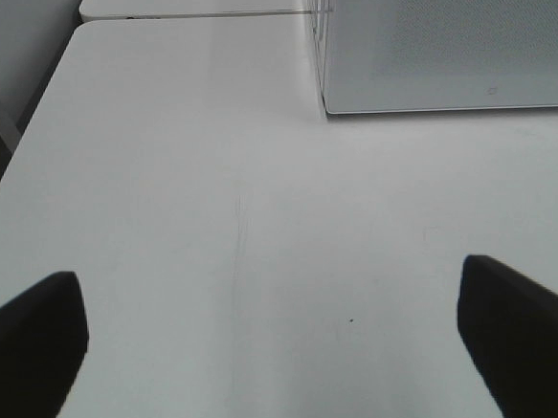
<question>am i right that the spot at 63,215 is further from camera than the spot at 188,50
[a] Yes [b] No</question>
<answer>b</answer>
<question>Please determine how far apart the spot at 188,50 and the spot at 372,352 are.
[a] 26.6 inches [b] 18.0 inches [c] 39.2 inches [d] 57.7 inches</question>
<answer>b</answer>
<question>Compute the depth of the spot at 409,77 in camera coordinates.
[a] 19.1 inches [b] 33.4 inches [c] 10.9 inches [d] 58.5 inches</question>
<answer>a</answer>
